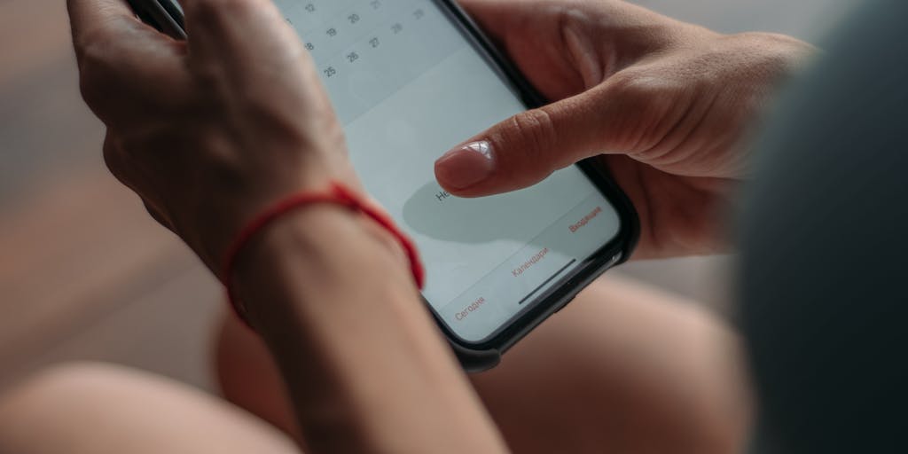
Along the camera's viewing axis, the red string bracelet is 17.2 inches out.
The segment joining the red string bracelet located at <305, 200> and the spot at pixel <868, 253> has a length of 7.4 inches.
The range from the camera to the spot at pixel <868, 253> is 12.4 inches.
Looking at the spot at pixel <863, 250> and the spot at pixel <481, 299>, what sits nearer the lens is the spot at pixel <863, 250>.
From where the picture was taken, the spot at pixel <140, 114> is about 19.0 inches away.
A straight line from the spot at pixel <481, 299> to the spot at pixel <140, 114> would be 7.6 inches long.
